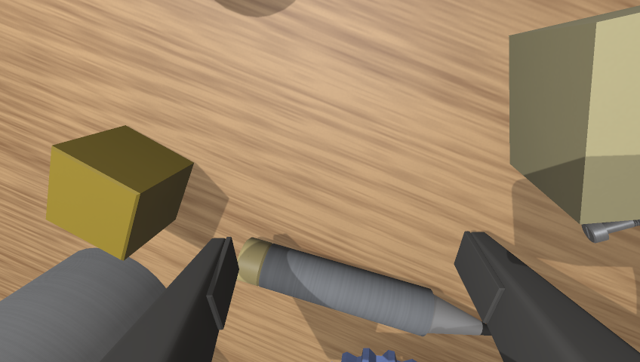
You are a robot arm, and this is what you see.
| measured distance the marker at (352, 290) to the bolt at (604, 228) (m) | 0.087 |
| range to the point at (47, 17) (m) | 0.116 |
| more distant of the cube at (580, 114) / the block at (115, 188) | block |
| camera range to the marker at (352, 290) (m) | 0.117 |
| the bolt at (604, 228) camera distance (m) | 0.100 |
| 3D dist the point at (490, 137) to the block at (115, 188) (m) | 0.126 |
| the point at (111, 35) ↔ the point at (423, 200) distance (m) | 0.133 |
